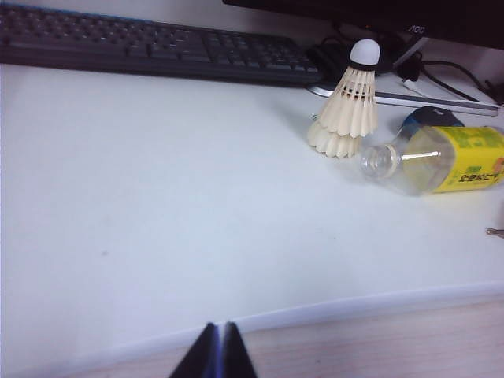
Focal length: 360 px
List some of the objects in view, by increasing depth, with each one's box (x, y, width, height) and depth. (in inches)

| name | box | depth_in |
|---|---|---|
| clear plastic bottle | [361, 126, 143, 68] | 12.8 |
| white shuttlecock | [308, 39, 72, 119] | 13.9 |
| black keyboard | [0, 5, 321, 79] | 15.1 |

